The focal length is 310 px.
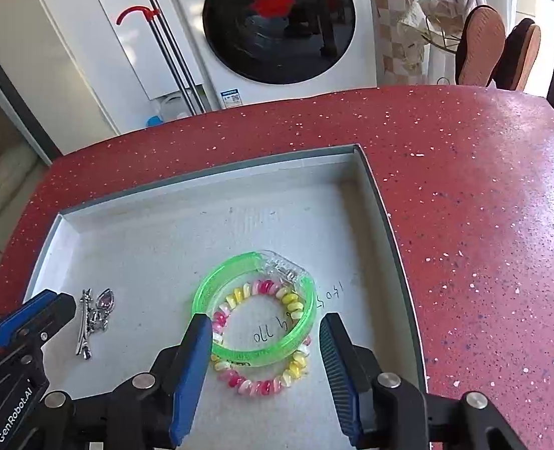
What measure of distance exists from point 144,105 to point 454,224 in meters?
1.17

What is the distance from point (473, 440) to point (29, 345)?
19.0cm

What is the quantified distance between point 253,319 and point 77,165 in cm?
37.5

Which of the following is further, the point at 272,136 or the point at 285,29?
the point at 285,29

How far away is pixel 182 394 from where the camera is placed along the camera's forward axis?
71 mm

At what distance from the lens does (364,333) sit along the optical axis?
16.6 centimetres

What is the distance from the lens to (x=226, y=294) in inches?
7.59

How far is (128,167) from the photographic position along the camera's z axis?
0.34 m

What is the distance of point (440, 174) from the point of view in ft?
0.76

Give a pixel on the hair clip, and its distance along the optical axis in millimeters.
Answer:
[86,323], 204 millimeters

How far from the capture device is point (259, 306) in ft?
0.62

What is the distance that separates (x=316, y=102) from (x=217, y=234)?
7.84 inches

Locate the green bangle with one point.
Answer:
[222, 344]

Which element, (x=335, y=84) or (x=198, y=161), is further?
(x=335, y=84)

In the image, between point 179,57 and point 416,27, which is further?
point 179,57

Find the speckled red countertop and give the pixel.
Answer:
(497, 214)

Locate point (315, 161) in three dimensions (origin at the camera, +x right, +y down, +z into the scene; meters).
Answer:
(0.029, -0.048, 0.230)

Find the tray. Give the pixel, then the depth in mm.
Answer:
(192, 183), 242 mm

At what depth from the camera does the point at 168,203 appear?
0.25m

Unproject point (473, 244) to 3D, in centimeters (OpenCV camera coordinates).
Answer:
(14.1, 1.1, 18.8)

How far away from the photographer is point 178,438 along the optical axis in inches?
2.41
